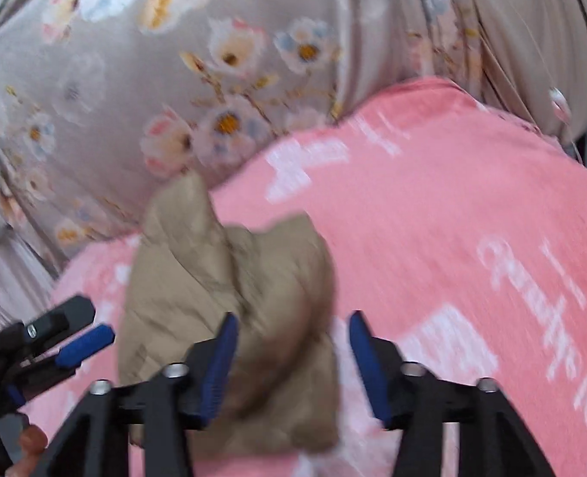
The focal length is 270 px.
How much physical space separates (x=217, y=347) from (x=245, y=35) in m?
0.736

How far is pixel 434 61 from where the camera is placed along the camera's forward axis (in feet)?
1.905

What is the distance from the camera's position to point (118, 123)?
57.5cm

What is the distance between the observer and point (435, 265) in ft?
0.906

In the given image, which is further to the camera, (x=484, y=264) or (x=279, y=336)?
(x=484, y=264)

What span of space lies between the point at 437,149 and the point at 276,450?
550 millimetres

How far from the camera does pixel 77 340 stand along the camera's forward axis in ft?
0.484

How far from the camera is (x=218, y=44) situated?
0.540 meters

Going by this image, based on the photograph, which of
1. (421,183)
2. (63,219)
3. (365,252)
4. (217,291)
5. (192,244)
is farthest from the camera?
(63,219)

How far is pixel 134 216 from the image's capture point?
2.706 ft

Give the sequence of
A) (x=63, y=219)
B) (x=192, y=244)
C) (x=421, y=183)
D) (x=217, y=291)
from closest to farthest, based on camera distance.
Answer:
(x=217, y=291) < (x=192, y=244) < (x=421, y=183) < (x=63, y=219)

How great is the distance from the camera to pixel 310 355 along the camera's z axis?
0.243 metres

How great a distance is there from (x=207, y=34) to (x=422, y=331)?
0.761 meters

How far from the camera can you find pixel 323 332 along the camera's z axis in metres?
0.272

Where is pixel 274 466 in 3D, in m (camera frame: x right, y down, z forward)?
(-0.017, 0.210, 0.180)

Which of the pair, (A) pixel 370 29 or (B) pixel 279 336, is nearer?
(B) pixel 279 336

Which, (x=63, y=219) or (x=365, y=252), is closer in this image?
(x=365, y=252)

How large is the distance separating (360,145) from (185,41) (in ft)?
1.754

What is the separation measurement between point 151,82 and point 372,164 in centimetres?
58.7

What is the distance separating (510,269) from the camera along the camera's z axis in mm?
221

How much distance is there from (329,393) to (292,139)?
69.6 cm

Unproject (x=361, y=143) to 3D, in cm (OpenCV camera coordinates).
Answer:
(17.3, -24.6, 64.2)

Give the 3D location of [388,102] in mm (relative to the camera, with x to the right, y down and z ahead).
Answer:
(268, -388, 655)
